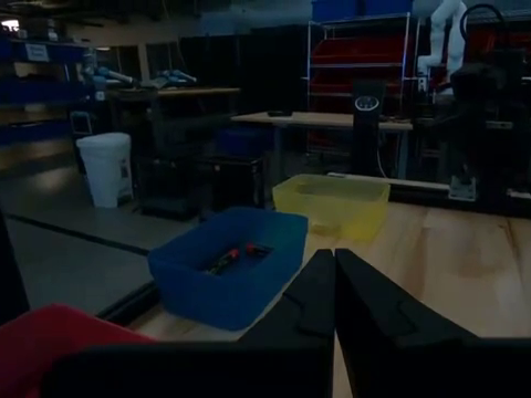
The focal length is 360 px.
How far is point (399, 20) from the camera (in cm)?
345.5
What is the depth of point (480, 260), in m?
0.51
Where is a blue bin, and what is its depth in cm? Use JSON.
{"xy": [225, 299], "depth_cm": 36.1}
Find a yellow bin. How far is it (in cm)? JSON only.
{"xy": [342, 203], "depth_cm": 56.3}
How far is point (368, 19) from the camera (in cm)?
351.7
